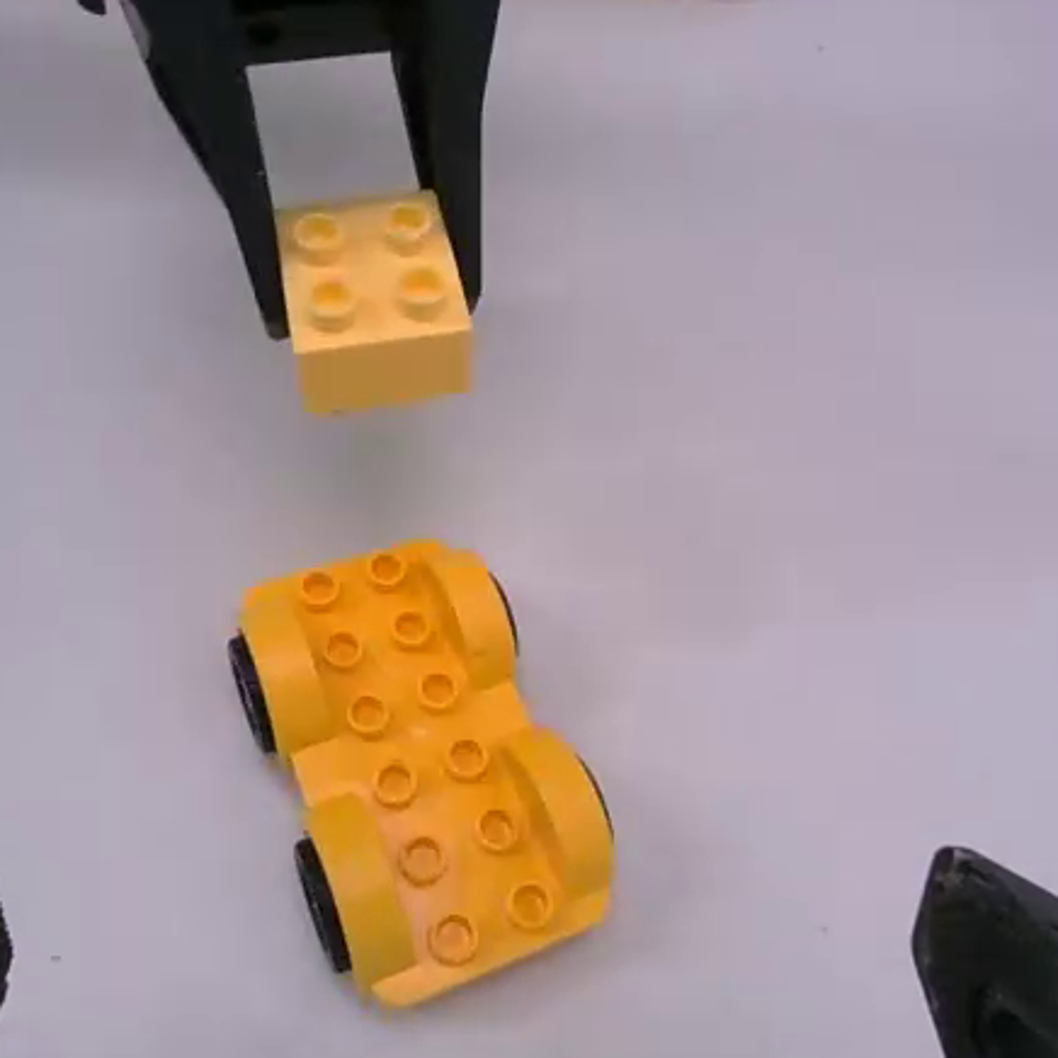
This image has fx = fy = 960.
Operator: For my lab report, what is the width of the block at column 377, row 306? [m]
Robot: Roughly 0.032 metres.
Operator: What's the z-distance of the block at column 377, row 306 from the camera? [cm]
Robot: Around 17.3 centimetres.
